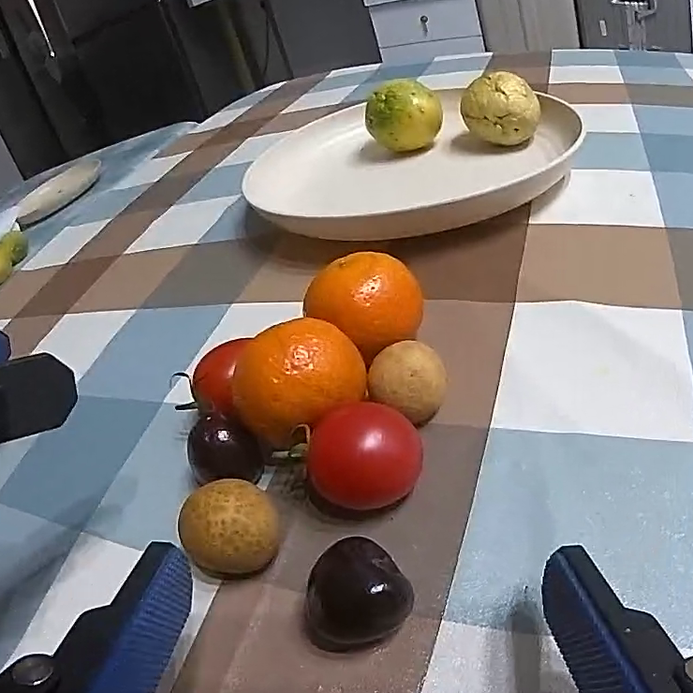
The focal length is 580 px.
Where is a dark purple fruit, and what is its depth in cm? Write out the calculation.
Position in the image: (361, 597)
Endpoints: (321, 555), (382, 640)
Span in the image = √((382 − 321)² + (640 − 555)²) = 105 px
Actual span ≈ 2.6 cm
Depth = focal length × actual span / span in the image = 580 × 2.6 / 105 = 14.4 cm
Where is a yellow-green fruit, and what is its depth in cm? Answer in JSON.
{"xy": [502, 110], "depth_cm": 29.6}
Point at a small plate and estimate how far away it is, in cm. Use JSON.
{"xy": [330, 183], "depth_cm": 34.3}
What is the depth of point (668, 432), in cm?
16.1
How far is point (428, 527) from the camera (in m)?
0.161
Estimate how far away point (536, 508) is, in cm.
15.6
